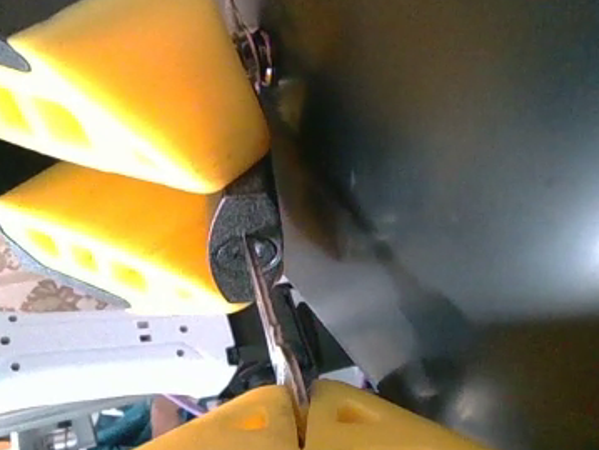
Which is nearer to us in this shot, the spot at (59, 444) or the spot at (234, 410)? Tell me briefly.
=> the spot at (234, 410)
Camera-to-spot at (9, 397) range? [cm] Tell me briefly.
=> It's about 41.8 centimeters away.
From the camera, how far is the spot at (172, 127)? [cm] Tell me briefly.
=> It's 9.9 centimeters away.
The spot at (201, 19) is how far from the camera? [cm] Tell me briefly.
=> About 10.3 centimeters from the camera.
